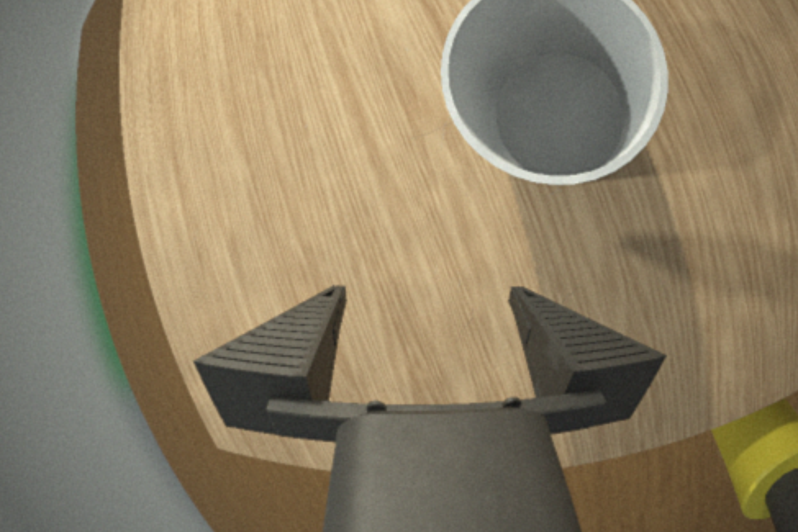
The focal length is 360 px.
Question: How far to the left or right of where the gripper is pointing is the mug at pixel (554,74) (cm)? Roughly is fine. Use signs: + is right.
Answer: 8

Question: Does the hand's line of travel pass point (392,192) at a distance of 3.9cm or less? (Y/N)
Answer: Y

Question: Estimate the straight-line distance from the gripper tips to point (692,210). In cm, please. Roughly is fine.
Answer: 17

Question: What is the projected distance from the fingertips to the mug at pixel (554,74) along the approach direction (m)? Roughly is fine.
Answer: 0.10

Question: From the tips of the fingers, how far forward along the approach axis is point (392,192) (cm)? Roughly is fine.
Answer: 13

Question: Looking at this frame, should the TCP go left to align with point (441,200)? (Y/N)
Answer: N

